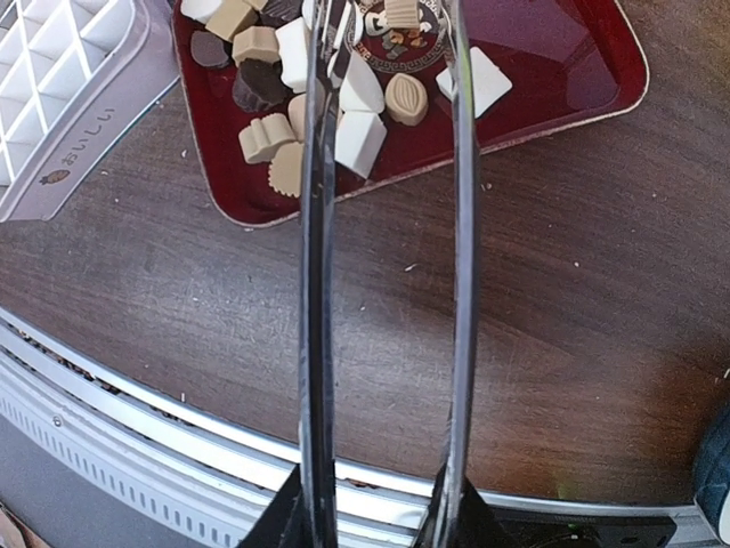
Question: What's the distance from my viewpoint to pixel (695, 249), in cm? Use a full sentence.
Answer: Pixel (695, 249) is at a depth of 17.1 centimetres.

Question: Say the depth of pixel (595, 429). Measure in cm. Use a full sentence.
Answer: Pixel (595, 429) lies at roughly 19.1 centimetres from the camera.

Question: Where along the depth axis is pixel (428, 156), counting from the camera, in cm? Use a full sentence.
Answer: The distance between the lens and pixel (428, 156) is 18.3 centimetres.

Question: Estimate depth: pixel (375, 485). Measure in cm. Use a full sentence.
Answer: From the lens, pixel (375, 485) is about 21.5 centimetres away.

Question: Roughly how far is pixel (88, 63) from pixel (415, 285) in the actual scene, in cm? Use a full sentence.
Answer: Taking depth into account, pixel (88, 63) and pixel (415, 285) are 22.1 centimetres apart.

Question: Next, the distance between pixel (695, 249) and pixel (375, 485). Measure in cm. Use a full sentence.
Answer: The distance from pixel (695, 249) to pixel (375, 485) is 24.1 centimetres.

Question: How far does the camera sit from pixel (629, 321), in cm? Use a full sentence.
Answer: The depth of pixel (629, 321) is 18.2 centimetres.

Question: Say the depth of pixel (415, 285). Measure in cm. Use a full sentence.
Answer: Pixel (415, 285) sits 19.6 centimetres from the camera.

